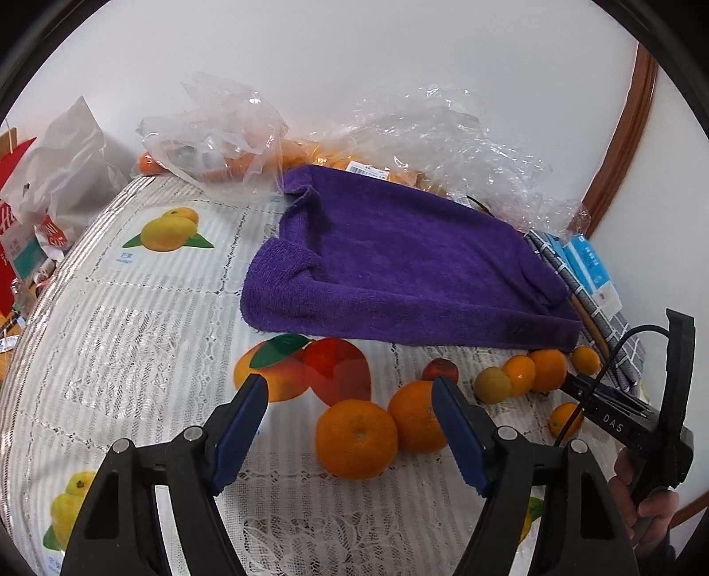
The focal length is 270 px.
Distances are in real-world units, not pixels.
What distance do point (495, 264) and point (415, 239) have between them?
11.6 cm

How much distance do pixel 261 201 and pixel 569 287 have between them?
0.429 m

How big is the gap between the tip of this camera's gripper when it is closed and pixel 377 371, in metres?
0.046

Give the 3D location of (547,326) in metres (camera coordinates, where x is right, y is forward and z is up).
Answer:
(0.195, 0.217, -0.019)

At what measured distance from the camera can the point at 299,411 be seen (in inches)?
5.50

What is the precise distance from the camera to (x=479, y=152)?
397 millimetres

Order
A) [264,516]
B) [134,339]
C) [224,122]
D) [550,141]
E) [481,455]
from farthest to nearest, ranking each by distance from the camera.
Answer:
[550,141], [224,122], [134,339], [264,516], [481,455]

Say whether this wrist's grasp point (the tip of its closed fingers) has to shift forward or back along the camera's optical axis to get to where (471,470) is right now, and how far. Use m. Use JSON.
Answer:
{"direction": "back", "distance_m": 0.067}

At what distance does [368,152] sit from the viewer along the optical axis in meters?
0.367

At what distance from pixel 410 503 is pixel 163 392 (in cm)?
14.9

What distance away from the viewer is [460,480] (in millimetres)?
131

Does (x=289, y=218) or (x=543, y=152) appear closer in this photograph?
(x=289, y=218)

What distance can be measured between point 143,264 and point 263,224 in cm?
12.0

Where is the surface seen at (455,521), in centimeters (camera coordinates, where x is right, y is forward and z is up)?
(6.0, 11.1, -12.2)

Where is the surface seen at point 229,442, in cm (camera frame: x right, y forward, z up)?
(-3.6, 6.8, -4.0)

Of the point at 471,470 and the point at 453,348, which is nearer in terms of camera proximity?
the point at 471,470

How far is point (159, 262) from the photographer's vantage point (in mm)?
177

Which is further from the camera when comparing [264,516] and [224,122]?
[224,122]

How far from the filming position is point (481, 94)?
33.5 cm

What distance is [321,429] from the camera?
0.383ft

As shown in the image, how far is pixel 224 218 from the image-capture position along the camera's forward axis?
234 mm

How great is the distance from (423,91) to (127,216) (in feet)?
1.521

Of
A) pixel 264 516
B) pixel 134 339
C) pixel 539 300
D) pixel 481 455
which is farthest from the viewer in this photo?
pixel 539 300

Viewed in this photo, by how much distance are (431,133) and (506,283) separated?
0.281 meters

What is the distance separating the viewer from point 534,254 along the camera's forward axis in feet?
1.070

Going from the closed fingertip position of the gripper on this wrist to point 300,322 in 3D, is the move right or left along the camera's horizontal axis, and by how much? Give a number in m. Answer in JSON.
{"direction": "left", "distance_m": 0.030}

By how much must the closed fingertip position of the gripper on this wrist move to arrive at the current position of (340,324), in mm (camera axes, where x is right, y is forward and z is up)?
(-6, 40, 24)
